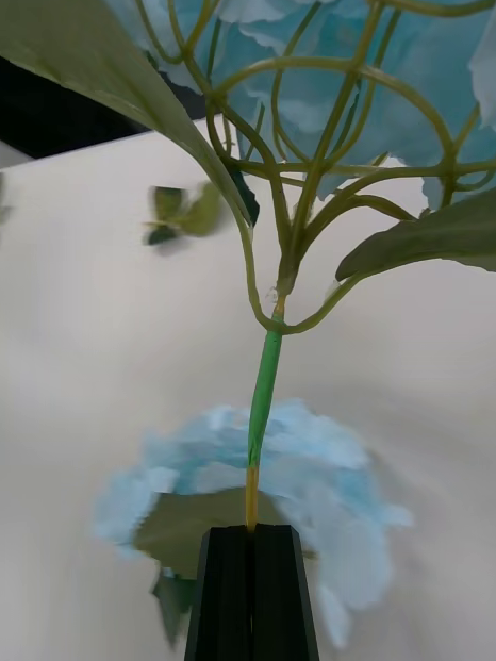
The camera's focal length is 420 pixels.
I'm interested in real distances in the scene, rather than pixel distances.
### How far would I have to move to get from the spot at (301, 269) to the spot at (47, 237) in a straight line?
My estimate is 40.9 cm.

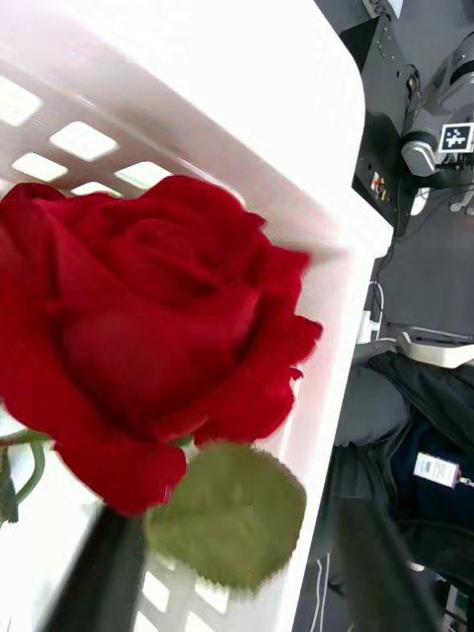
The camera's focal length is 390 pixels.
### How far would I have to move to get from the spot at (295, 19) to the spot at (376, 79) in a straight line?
My estimate is 146.2 cm.

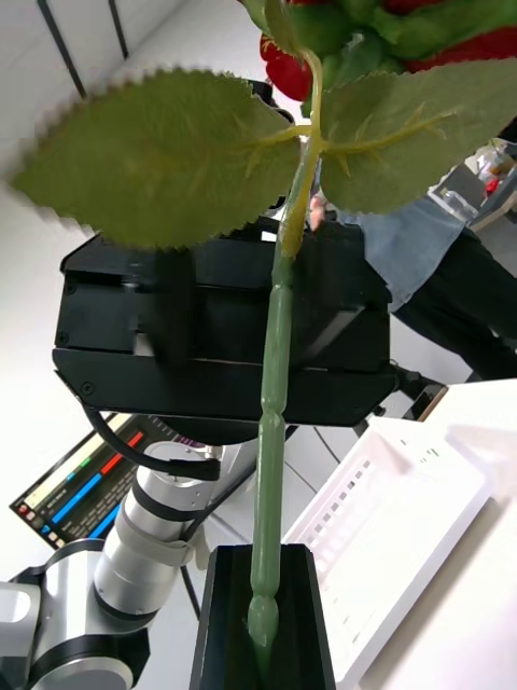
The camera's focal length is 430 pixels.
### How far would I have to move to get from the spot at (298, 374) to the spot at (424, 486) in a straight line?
My estimate is 67.7 cm.

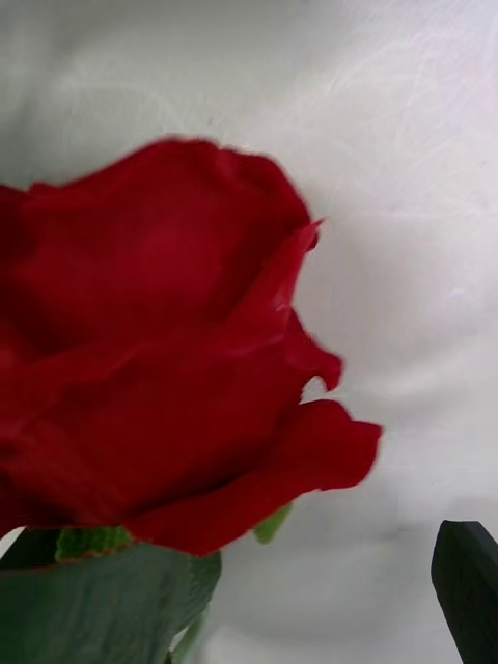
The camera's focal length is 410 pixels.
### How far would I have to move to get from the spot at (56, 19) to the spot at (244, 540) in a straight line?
My estimate is 14.4 cm.

